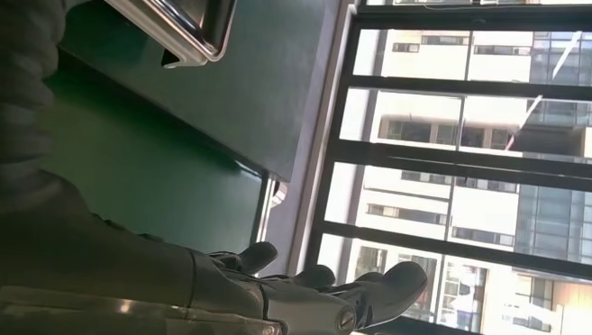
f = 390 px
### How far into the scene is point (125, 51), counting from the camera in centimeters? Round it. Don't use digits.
thirty-five centimetres

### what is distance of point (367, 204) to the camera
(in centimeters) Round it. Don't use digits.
two hundred seventy-six centimetres

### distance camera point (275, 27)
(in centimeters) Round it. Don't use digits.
fifty-nine centimetres

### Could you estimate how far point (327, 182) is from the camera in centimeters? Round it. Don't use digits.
two hundred eighty-eight centimetres

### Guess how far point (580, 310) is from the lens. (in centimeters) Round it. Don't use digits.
two hundred fourteen centimetres

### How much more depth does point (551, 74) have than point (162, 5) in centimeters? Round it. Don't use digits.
two hundred thirteen centimetres

